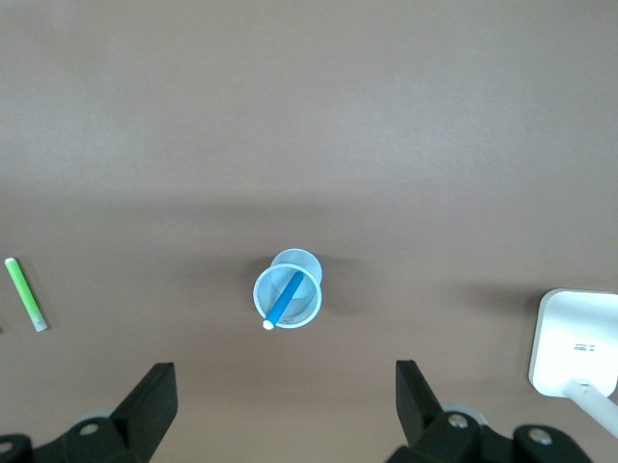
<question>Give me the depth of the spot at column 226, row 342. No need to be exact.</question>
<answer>62 cm</answer>
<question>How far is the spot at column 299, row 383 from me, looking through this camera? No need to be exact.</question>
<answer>62 cm</answer>
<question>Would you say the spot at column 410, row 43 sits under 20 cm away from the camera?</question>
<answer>no</answer>
